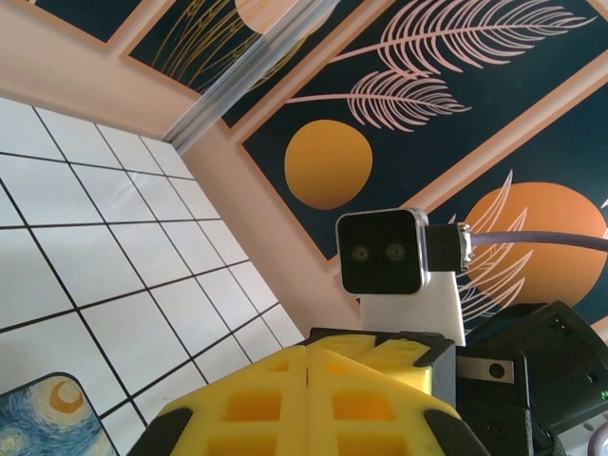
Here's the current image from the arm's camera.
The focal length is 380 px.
Depth estimate for point [256, 149], please.
A. 0.789 m
B. 0.359 m
Answer: A
Distance, point [172, 283] to point [238, 59]?
A. 0.111 m
B. 0.053 m
C. 0.484 m
D. 0.232 m
Answer: C
Could you estimate how far point [238, 59] is from the camera?
A. 0.457 m
B. 0.750 m
Answer: B
depth of point [588, 273]
A. 1.236 m
B. 0.310 m
C. 0.619 m
Answer: C
